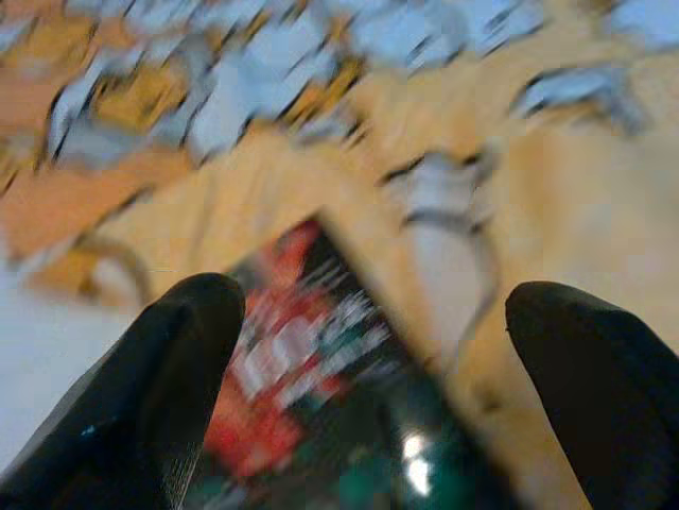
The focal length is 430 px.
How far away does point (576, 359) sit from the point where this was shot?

7.8 cm from the camera.

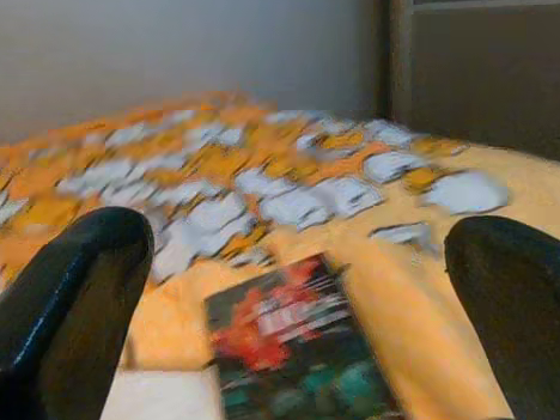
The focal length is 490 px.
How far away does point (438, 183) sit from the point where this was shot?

76.2 cm from the camera.

